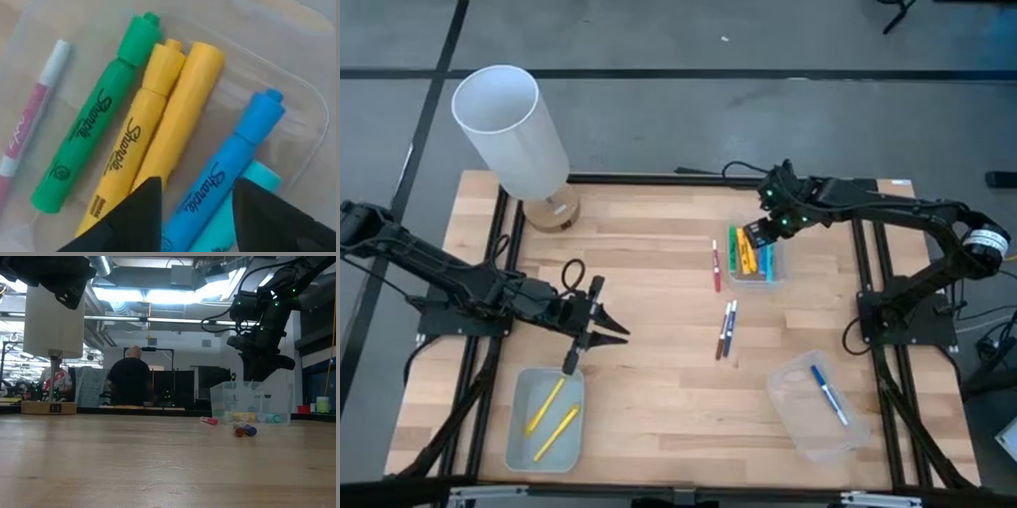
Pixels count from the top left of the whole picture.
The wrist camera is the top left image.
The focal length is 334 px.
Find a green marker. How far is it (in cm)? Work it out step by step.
Pixel: (90, 122)
Edge pixels: (42, 213), (155, 15)
Span in the image = √((155 - 42)² + (213 - 15)²) = 228 px
Actual span ≈ 13.0 cm
Depth = focal length · actual span / span in the image = 334 · 13.0 / 228 = 19.0 cm
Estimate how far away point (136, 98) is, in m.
0.18
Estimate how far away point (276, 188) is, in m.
0.17
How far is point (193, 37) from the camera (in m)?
0.20
